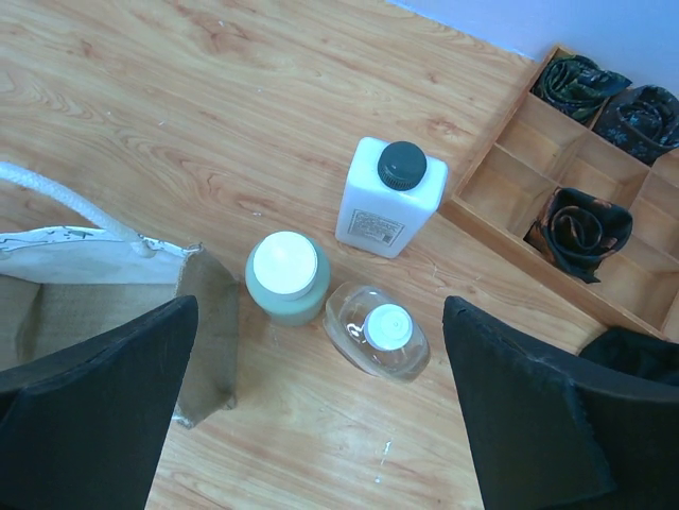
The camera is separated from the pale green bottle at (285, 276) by 29.8 cm.
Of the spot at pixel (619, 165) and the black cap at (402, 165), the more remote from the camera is the spot at pixel (619, 165).
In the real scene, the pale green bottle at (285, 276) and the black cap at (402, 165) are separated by 11.8 cm, point to point.
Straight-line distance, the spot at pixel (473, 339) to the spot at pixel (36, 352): 46.1 cm.
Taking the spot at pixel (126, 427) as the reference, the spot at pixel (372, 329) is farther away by 17.2 cm.
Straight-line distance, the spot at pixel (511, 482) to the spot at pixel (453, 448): 37.2 cm.
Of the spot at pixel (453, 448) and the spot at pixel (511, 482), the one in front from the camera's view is the spot at pixel (511, 482).
